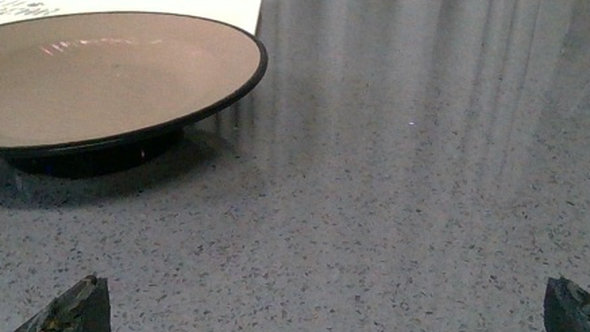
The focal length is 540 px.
The distance from the fingertips to the plate at [61, 78] is 33.7 centimeters.
